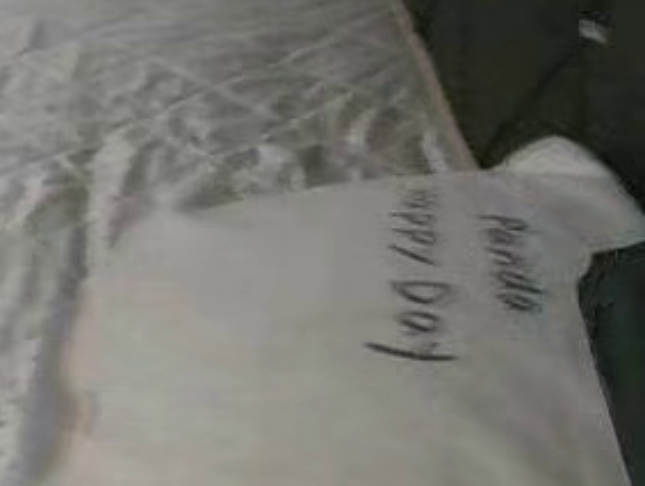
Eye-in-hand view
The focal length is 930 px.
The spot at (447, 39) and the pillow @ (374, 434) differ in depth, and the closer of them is the pillow @ (374, 434).
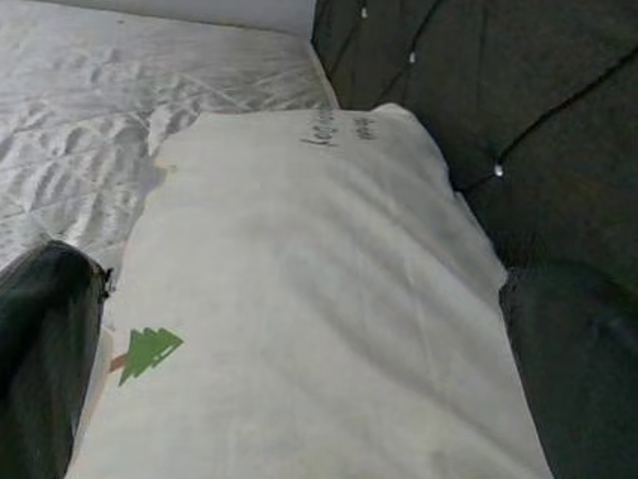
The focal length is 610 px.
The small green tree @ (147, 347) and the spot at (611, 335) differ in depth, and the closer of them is the spot at (611, 335).
